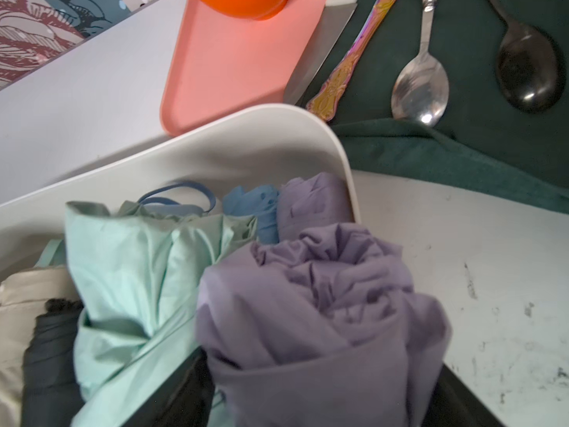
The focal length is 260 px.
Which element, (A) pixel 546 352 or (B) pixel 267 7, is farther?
(B) pixel 267 7

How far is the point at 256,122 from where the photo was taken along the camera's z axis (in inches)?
6.03

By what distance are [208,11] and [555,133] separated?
33.0 cm

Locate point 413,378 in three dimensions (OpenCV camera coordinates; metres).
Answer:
(0.034, 0.040, 0.067)

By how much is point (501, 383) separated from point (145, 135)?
35.9cm

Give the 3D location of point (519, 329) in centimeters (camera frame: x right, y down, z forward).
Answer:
(14.2, 6.5, 14.6)

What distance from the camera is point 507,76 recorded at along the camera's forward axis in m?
0.161

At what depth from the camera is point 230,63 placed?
26.7cm

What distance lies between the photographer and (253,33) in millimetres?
263

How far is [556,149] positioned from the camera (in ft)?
0.467

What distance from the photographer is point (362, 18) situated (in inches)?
8.42

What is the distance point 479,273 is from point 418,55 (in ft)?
0.486

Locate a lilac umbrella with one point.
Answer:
(314,285)

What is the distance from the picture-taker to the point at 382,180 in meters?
0.192

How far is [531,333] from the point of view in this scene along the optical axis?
14.3 centimetres

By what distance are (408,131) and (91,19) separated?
1.546ft

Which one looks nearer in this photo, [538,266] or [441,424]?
[441,424]

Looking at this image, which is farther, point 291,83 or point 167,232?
point 291,83
